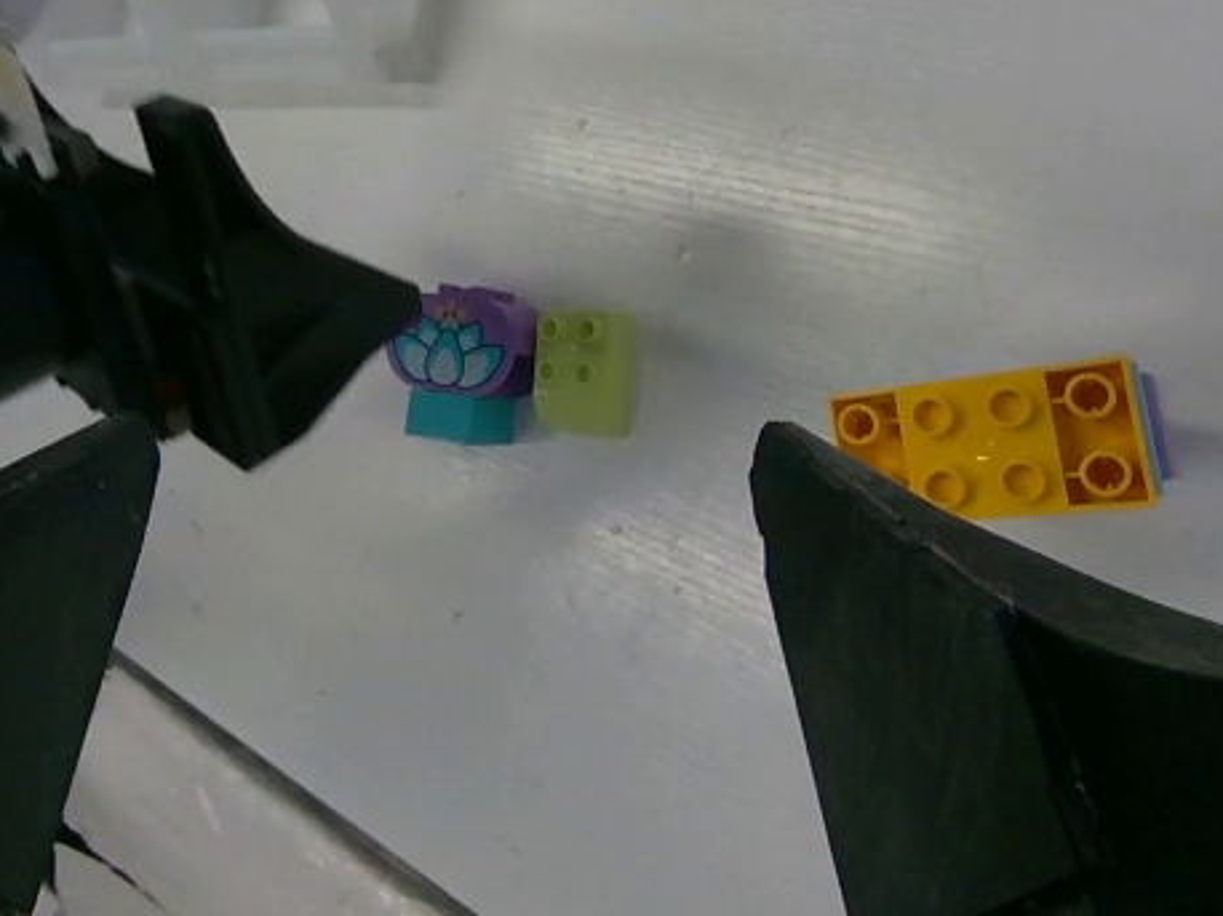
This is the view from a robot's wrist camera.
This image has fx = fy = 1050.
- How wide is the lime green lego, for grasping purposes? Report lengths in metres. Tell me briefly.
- Just about 0.037 meters.
